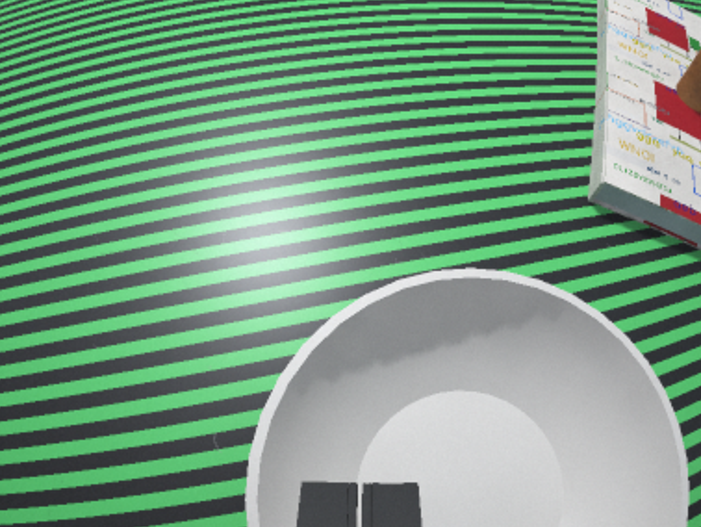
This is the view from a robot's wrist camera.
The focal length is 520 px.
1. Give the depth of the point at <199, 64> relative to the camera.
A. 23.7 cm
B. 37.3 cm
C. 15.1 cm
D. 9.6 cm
A
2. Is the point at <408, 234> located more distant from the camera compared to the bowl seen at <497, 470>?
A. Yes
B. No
A
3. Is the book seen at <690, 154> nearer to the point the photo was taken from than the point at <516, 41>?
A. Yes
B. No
A
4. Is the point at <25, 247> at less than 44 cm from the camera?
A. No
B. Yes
B
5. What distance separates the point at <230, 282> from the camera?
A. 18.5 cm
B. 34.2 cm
A
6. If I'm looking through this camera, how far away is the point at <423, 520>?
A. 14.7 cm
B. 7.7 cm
A
